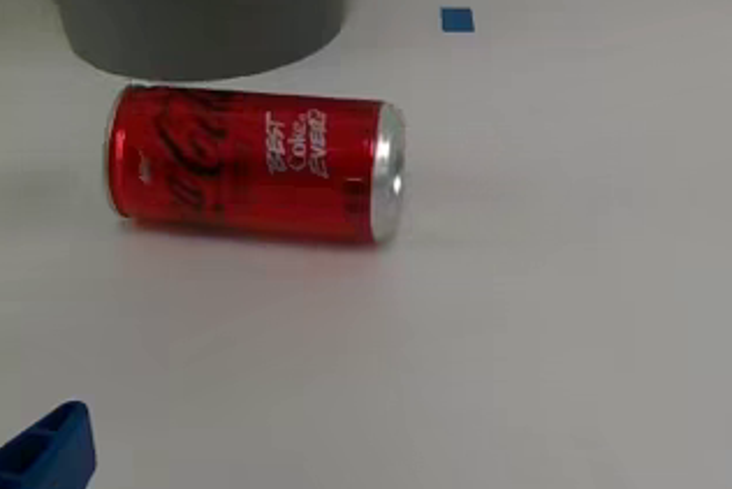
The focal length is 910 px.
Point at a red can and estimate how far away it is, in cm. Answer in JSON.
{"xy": [163, 156], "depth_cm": 32.8}
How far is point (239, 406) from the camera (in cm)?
27.9
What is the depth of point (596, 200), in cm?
38.1
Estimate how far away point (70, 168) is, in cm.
39.5
